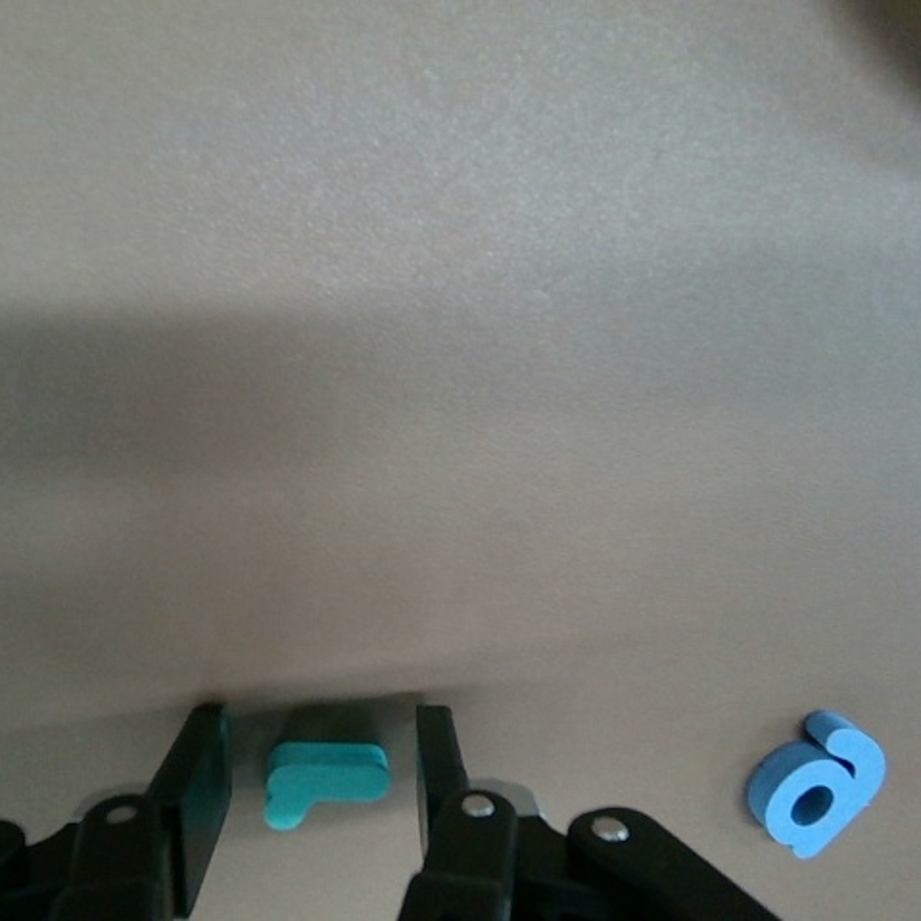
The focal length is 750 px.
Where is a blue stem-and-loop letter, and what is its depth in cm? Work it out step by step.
Position in the image: (816, 783)
Edges: (767, 832), (866, 733)
Size in the image = √((866 − 767)² + (832 − 733)²) = 140 px
True size ≈ 3.3 cm
Depth = focal length × true size / size in the image = 750 × 3.3 / 140 = 17.7 cm
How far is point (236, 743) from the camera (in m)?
0.159
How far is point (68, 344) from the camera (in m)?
0.134
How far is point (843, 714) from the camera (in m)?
0.181
